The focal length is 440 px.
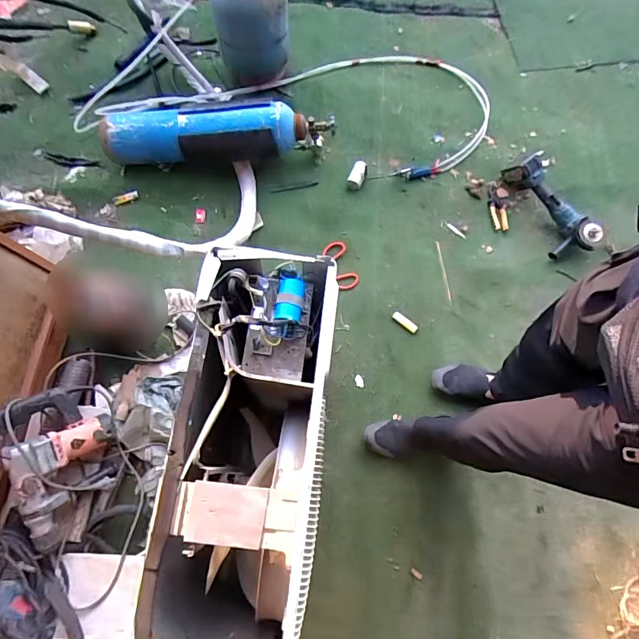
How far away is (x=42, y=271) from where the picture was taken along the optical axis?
1188mm

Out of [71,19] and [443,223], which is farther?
[71,19]

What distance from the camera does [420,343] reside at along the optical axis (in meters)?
1.365

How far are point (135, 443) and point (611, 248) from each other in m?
1.589

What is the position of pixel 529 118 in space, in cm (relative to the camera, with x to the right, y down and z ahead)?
(77.1, -73.9, 160.3)

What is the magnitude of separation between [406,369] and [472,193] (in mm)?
674

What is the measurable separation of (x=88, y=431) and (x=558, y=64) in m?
2.080

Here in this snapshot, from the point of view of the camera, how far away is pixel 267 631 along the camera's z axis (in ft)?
2.712

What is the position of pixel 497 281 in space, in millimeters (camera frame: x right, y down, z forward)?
(583, -125, 1430)

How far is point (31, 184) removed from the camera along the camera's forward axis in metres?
1.545

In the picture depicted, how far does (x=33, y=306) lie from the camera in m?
1.160

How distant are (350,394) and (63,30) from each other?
5.953 feet

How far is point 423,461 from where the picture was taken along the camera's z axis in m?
1.241

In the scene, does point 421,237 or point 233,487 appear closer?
point 233,487

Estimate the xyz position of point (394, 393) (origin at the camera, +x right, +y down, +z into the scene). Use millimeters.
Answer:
(225, 221, 1313)

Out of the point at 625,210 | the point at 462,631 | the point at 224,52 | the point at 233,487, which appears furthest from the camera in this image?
the point at 224,52

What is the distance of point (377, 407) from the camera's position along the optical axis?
1.295m

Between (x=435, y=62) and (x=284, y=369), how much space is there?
4.891 feet

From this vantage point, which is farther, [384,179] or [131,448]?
[384,179]

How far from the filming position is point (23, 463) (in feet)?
3.423

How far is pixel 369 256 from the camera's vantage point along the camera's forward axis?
4.719 feet

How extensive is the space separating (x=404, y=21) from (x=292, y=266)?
144.1 cm

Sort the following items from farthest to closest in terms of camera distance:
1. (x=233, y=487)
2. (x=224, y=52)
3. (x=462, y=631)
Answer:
(x=224, y=52)
(x=462, y=631)
(x=233, y=487)
